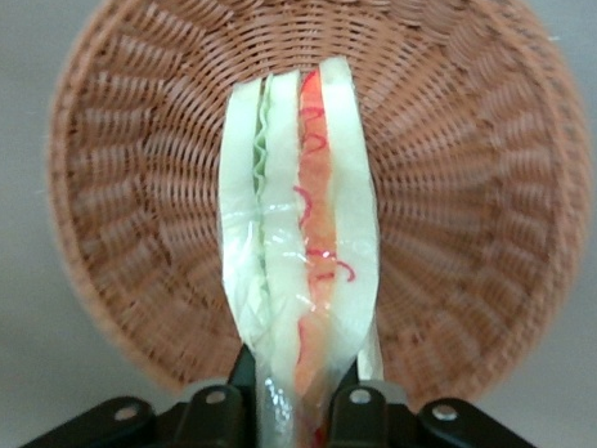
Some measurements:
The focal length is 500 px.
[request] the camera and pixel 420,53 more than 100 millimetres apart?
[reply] Yes
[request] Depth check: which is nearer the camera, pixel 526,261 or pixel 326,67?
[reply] pixel 326,67
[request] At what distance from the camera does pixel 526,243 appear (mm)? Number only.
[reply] 265
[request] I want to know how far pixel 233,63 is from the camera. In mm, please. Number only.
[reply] 293
